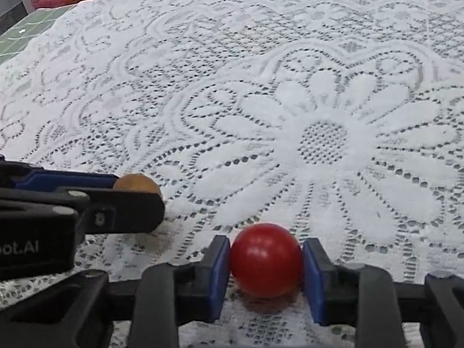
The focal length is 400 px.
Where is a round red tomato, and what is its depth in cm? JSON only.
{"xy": [266, 259], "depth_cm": 13.3}
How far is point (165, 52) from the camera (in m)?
0.355
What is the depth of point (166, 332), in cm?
6.6
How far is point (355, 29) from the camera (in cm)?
32.5
